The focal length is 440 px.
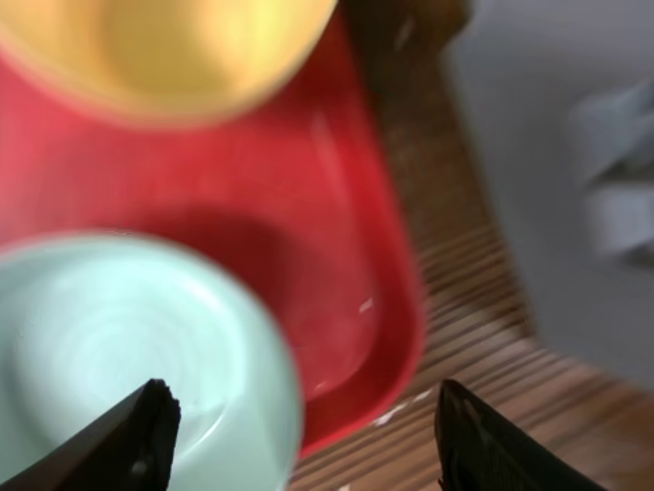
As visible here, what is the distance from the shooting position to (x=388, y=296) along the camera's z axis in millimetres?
189

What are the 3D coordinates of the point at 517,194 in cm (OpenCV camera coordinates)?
(7.9, -2.1, 18.8)

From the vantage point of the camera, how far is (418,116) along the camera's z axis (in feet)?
0.62

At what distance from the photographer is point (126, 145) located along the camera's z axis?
0.16 metres

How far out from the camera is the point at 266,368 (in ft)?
0.53

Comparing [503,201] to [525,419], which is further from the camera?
[525,419]

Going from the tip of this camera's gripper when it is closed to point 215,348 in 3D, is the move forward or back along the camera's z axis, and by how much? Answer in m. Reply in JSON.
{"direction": "forward", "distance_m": 0.072}

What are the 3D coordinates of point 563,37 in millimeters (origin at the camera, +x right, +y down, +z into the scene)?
(72, -63, 137)

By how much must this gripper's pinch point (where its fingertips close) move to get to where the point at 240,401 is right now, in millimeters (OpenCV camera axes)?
(-28, 26, 72)

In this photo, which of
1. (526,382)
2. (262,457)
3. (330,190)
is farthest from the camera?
(526,382)

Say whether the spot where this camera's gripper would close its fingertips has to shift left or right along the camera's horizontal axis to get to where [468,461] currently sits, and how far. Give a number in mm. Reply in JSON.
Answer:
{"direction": "right", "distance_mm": 30}

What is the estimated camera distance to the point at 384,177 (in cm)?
19.0

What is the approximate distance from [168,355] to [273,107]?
103mm

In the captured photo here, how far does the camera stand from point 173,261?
0.15 metres

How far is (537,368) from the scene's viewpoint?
0.23 m

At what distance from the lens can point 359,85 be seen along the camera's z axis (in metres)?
0.18

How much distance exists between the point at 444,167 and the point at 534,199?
0.129 ft

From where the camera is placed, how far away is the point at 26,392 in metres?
0.15

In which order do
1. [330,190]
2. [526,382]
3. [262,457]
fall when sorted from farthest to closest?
[526,382] > [330,190] > [262,457]

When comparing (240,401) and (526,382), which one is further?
(526,382)

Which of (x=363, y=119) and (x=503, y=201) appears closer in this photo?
(x=363, y=119)

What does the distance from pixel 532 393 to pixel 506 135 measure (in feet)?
0.44

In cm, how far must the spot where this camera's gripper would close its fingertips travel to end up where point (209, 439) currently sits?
9.2

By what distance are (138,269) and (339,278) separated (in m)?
0.08

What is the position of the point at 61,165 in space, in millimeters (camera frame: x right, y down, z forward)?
(-95, -28, 153)

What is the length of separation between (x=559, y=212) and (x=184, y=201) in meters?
0.14

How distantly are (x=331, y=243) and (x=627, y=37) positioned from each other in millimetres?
116
